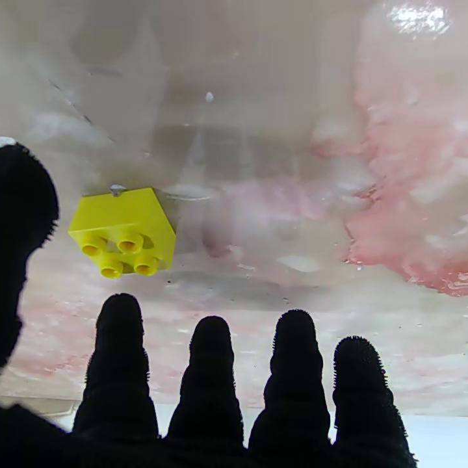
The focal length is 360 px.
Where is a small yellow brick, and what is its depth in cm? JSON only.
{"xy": [123, 231], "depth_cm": 13.9}
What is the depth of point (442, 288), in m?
0.192
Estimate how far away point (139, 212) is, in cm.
13.9
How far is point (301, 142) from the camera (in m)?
0.124
